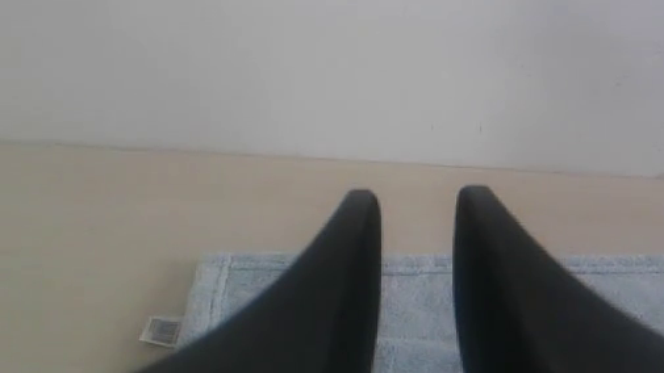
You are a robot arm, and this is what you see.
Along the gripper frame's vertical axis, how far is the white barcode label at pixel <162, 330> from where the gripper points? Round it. Down 22cm.
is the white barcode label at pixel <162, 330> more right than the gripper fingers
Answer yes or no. No.
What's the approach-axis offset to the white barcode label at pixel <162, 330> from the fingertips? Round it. Roughly 24cm.
